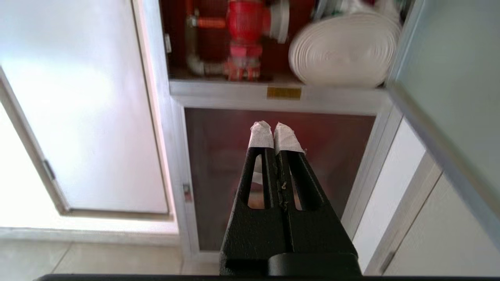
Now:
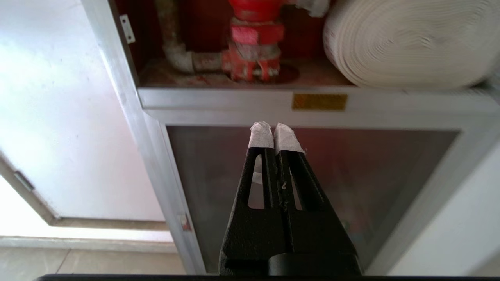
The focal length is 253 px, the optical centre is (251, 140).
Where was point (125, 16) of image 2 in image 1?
[167, 35]
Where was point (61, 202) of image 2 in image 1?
[75, 193]
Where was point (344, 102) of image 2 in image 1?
[299, 93]
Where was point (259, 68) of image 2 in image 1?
[246, 72]
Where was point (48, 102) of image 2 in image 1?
[87, 101]
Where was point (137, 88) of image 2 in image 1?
[169, 80]
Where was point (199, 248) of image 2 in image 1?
[195, 221]
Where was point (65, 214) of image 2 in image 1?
[75, 205]
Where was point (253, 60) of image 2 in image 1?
[243, 67]
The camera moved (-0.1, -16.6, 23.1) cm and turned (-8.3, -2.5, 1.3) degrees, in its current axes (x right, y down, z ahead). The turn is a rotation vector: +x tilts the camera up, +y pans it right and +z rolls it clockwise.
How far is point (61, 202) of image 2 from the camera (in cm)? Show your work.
In image 1: (75, 193)
Lens distortion: small
Corrected for the turn = (75, 193) rotated by (8.3, 2.5, -1.3) degrees = (95, 158)
Parallax in y = 158 - 202 = -44 px
Pixels from centre = 158 - 140 = 18 px
Depth = (focal length * move down - pixels from centre * move ahead) / parallax = (253 * (-16.6) - 18 * 23.1) / (-44) = (-4199.8 - 415.8) / (-44) = -4615.6 / (-44) = 104.9 cm
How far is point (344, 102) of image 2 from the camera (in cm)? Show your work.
In image 1: (299, 93)
Lens distortion: small
Corrected for the turn = (299, 93) rotated by (8.3, 2.5, -1.3) degrees = (311, 52)
Parallax in y = 52 - 102 = -50 px
Pixels from centre = 52 - 140 = -88 px
Depth = (focal length * move down - pixels from centre * move ahead) / parallax = (253 * (-16.6) - (-88) * 23.1) / (-50) = (-4199.8 - (-2032.8)) / (-50) = -2167 / (-50) = 43.3 cm
